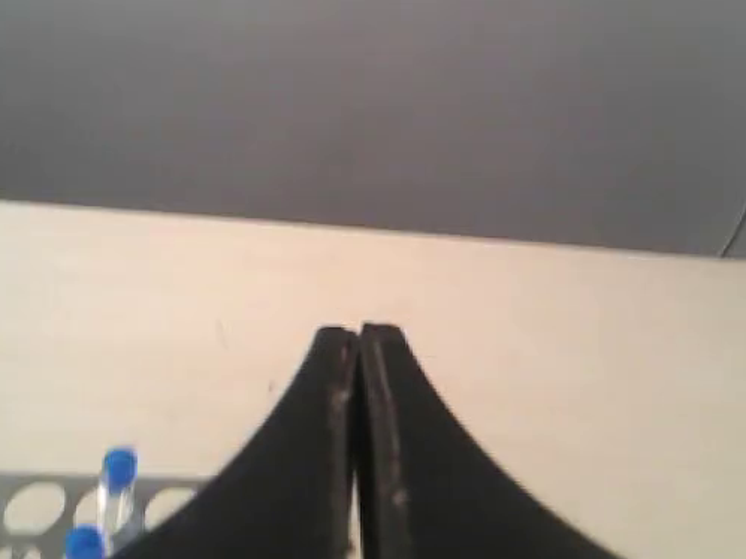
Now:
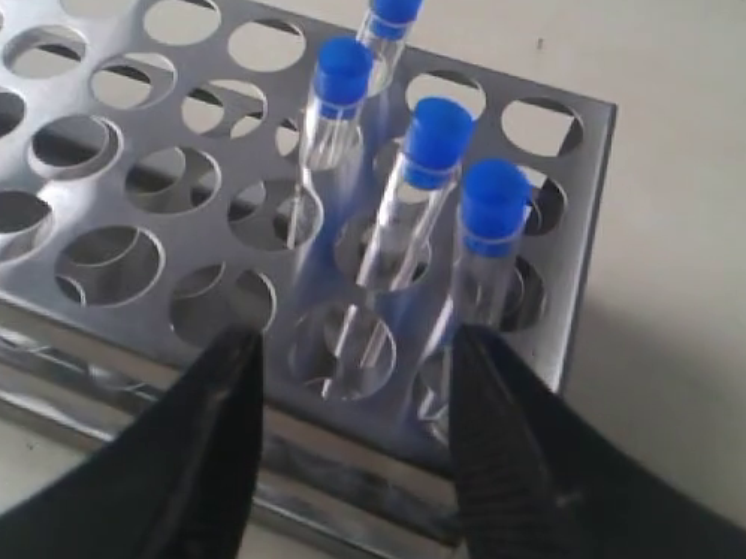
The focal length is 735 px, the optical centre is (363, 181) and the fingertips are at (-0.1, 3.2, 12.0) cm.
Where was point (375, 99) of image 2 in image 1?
[122, 530]
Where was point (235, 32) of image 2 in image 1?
[11, 500]
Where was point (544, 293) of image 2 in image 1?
out of view
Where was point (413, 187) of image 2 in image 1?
out of view
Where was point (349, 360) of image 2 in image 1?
out of view
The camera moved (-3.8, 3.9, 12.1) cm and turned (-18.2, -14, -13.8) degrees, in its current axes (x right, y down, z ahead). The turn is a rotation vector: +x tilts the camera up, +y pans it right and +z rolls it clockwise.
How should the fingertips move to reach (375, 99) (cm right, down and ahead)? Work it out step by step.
Match in image 1: (122, 530)
Lens distortion: small
With the camera's turn undone = (122, 530) rotated by (18.2, 14, 13.8) degrees = (281, 227)
Parallax in y = 227 - 99 = 128 px
Pixels from centre = 227 - 181 = 46 px
Depth = (focal length * move down - pixels from centre * move ahead) / parallax = (735 * 3.9 - 46 * 12.1) / 128 = (2866.5 - 556.6) / 128 = 2309.9 / 128 = 18.0 cm
Right of the camera = (x - centre x) * depth / focal length = (375 - 363) * 18.0 / 735 = 0.3 cm
Down from the camera = (y - centre y) * depth / focal length = (99 - 181) * 18.0 / 735 = -2.0 cm
Offset = (right, down, depth) - fingertips = (0.3, -2.0, 18.0) - (-0.1, 3.2, 12.0) = (0.4, -5.2, 6.0) cm
If I closed now, would that point be between the fingertips? no
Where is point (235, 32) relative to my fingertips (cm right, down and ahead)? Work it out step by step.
Match in image 1: (11, 500)
Lens distortion: small
With the camera's turn undone = (11, 500) rotated by (18.2, 14, 13.8) degrees = (197, 177)
Parallax in y = 177 - 32 = 145 px
Pixels from centre = 177 - 181 = -4 px
Depth = (focal length * move down - pixels from centre * move ahead) / parallax = (735 * 3.9 - (-4) * 12.1) / 145 = (2866.5 - (-48.4)) / 145 = 2914.9 / 145 = 20.1 cm
Right of the camera = (x - centre x) * depth / focal length = (235 - 363) * 20.1 / 735 = -3.5 cm
Down from the camera = (y - centre y) * depth / focal length = (32 - 181) * 20.1 / 735 = -4.1 cm
Offset = (right, down, depth) - fingertips = (-3.5, -4.1, 20.1) - (-0.1, 3.2, 12.0) = (-3.4, -7.3, 8.1) cm
If I closed now, would that point be between the fingertips? no
